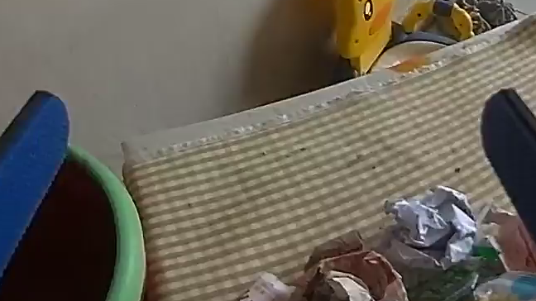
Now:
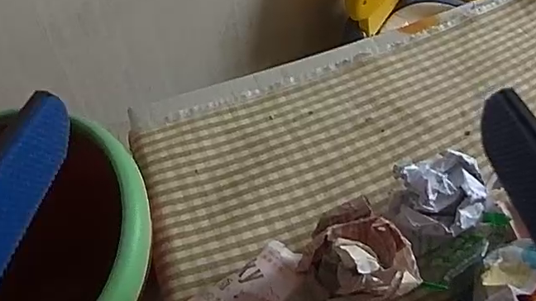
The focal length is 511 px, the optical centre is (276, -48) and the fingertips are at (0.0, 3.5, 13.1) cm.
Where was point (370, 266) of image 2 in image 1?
[362, 297]
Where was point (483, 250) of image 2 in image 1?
[473, 282]
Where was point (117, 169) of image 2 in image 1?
[112, 199]
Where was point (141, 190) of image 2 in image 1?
[135, 221]
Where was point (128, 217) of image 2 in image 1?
[123, 247]
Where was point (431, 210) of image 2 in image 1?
[422, 244]
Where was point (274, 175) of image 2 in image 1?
[266, 210]
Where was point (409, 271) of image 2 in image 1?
out of view
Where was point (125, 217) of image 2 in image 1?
[119, 247]
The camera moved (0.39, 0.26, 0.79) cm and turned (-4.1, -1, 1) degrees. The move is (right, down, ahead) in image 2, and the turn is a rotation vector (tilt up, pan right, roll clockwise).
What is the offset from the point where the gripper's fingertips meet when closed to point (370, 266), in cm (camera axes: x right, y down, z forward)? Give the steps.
Same point in image 1: (362, 297)
Lens distortion: too large to triangulate
Estimated depth ≈ 21.9 cm
Right of the camera ≈ 4.7 cm
Down from the camera ≈ 15.8 cm
From the fingertips = (right, down, depth) - fingertips = (4.7, 15.8, 21.9) - (0.0, 3.5, 13.1) = (4.7, 12.3, 8.8) cm
Between the fingers? no
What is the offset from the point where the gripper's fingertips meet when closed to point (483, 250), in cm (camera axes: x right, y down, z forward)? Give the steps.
Same point in image 1: (473, 282)
Lens distortion: too large to triangulate
Estimated depth ≈ 24.7 cm
Right of the camera ≈ 12.3 cm
Down from the camera ≈ 17.7 cm
From the fingertips = (right, down, depth) - fingertips = (12.3, 17.7, 24.7) - (0.0, 3.5, 13.1) = (12.3, 14.2, 11.6) cm
Between the fingers? no
